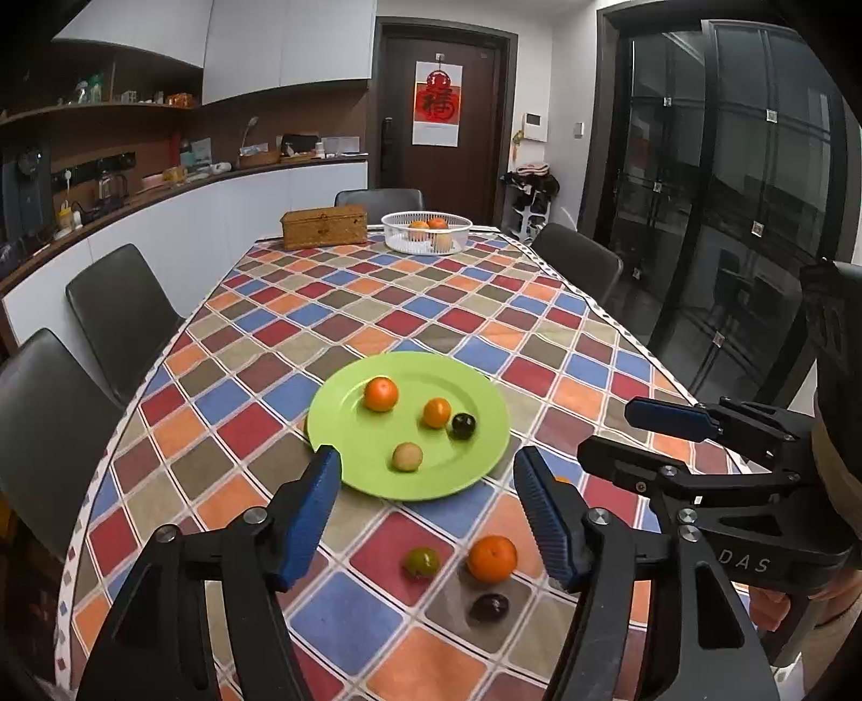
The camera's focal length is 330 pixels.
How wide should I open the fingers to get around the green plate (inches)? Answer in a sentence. The physical width of the green plate comes out to 8.4 in.
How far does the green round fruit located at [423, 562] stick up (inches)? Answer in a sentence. As it sits, the green round fruit located at [423, 562] is 0.9 in tall.
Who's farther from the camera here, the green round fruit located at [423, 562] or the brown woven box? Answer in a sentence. From the camera's viewpoint, the farther of the green round fruit located at [423, 562] and the brown woven box is the brown woven box.
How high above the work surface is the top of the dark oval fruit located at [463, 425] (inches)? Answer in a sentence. The top of the dark oval fruit located at [463, 425] is 1.1 in above the work surface.
